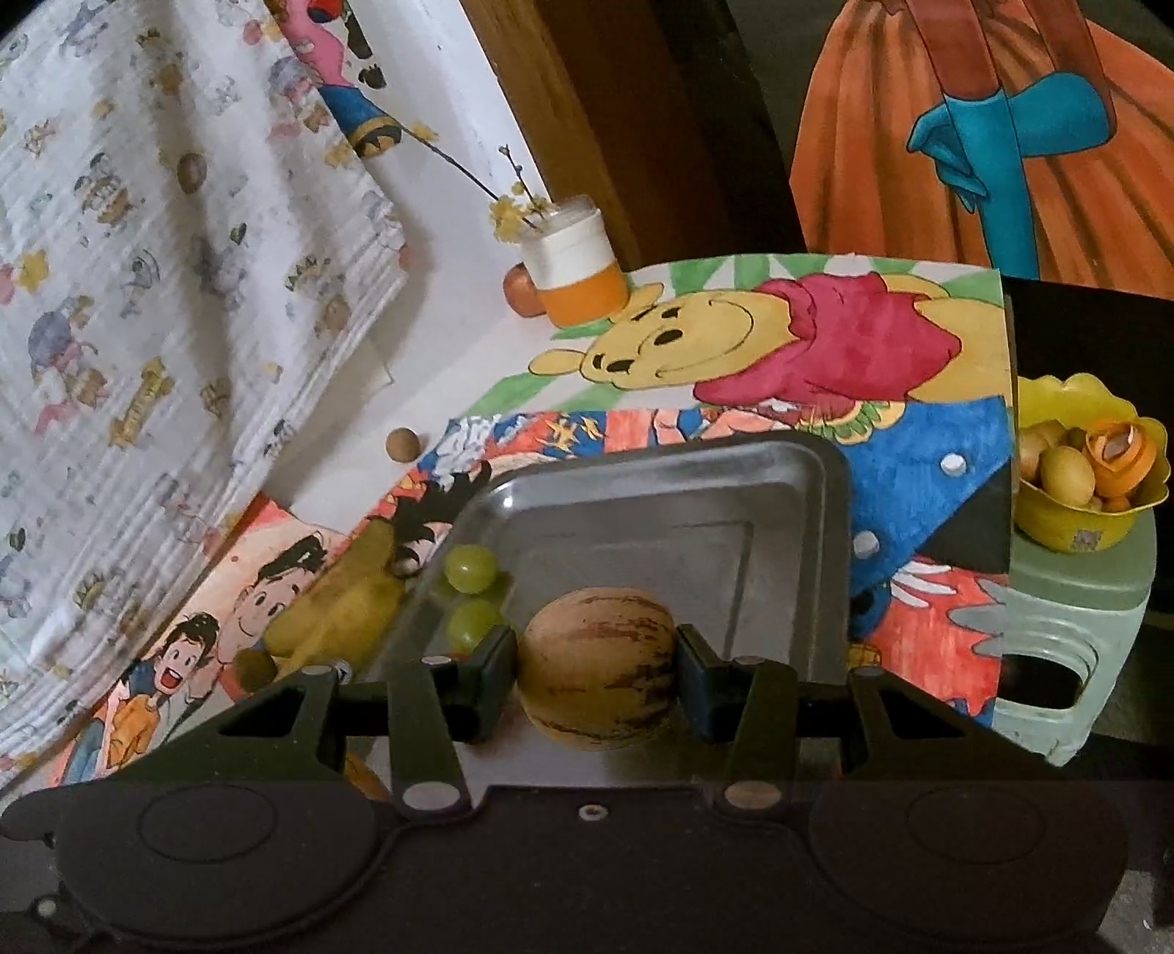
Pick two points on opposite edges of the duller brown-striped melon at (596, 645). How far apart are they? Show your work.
True span ≈ 4.0 cm
Edge pixels: (593, 747), (598, 587)
Span in the image = sqrt((598 - 593)^2 + (747 - 587)^2) = 160 px
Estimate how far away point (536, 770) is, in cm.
17.7
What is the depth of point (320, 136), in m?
0.344
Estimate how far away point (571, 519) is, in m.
0.272
